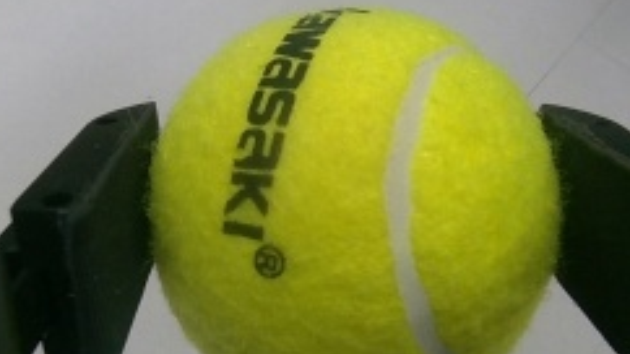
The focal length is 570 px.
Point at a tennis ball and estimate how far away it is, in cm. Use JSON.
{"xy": [352, 204], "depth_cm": 7.6}
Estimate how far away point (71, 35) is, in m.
0.287
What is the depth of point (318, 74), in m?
0.084
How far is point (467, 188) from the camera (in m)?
0.078
